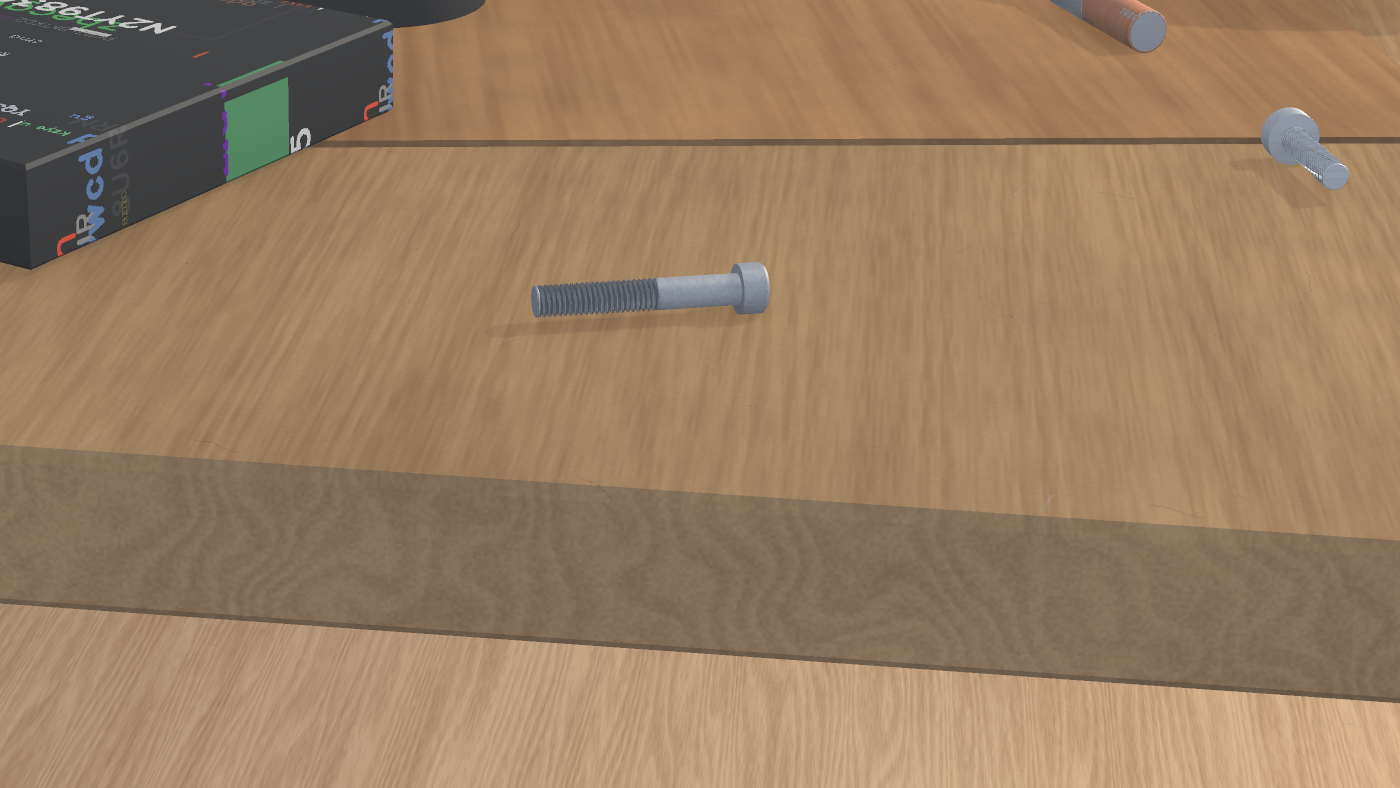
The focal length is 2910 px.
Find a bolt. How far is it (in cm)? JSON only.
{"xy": [658, 293], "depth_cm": 52.2}
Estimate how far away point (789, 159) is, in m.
0.614
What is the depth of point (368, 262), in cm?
54.7
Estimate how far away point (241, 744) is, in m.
2.056
